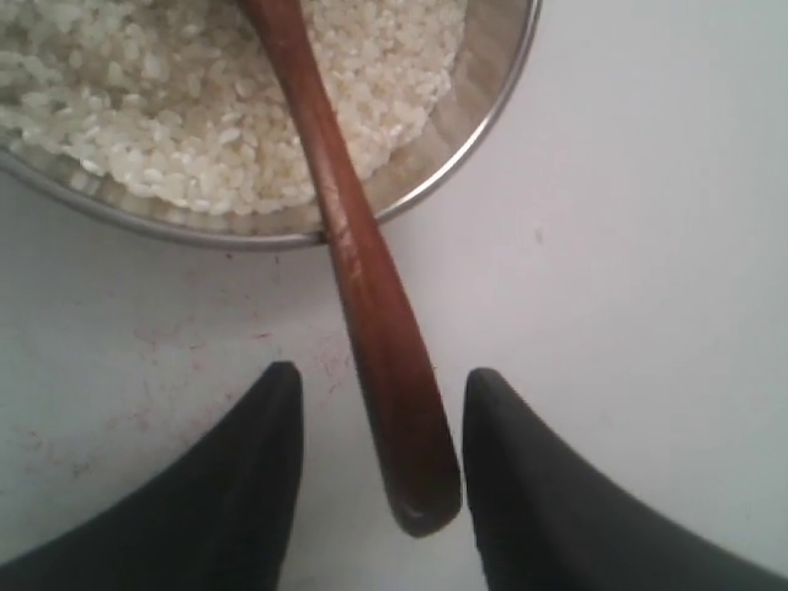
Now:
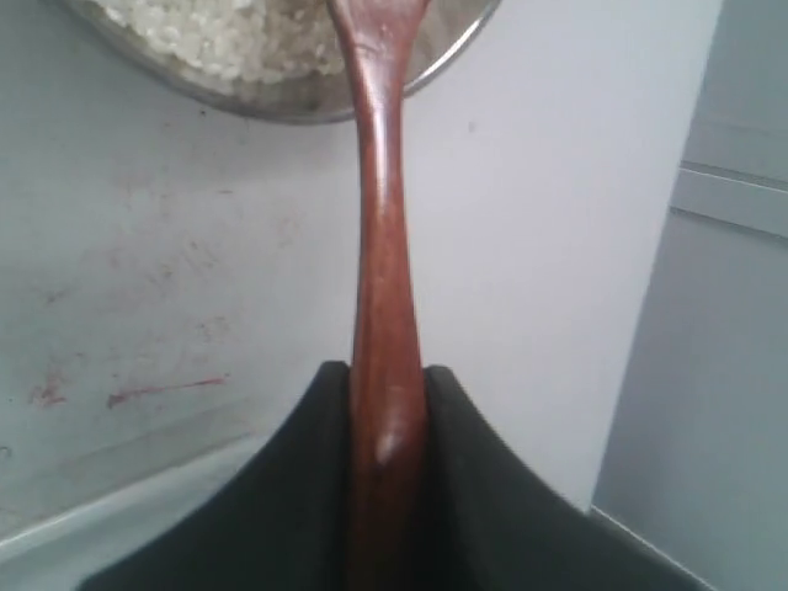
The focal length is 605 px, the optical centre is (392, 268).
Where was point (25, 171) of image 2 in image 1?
[43, 338]
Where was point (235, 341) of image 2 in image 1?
hidden
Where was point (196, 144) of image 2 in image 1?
[224, 289]
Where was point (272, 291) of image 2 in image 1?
[325, 439]
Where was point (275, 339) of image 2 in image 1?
[334, 495]
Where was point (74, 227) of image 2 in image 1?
[97, 390]
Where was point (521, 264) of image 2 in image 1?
[631, 379]
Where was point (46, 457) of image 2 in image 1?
out of view
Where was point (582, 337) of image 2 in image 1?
[733, 462]
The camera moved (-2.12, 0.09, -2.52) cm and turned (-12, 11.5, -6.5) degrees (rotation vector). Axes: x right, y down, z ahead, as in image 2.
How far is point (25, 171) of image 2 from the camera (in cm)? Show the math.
Match in image 1: (43, 338)
Lens distortion: small
Corrected for the turn = (43, 338) rotated by (12, -11.5, 6.5) degrees = (-144, 157)
Shift in x = -144 - 25 = -169 px
Pixels from centre = -144 - 392 = -536 px
Depth = (focal length × move right - pixels from centre × move ahead) / shift = (605 × (-2.12) - (-536) × (-2.52)) / (-169) = (-1282.6 - 1350.72) / (-169) = -2633.32 / (-169) = 15.6 cm
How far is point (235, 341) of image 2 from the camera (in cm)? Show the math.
Match in image 1: hidden, so can't triangulate
Depth by eye ≈ 21.3 cm
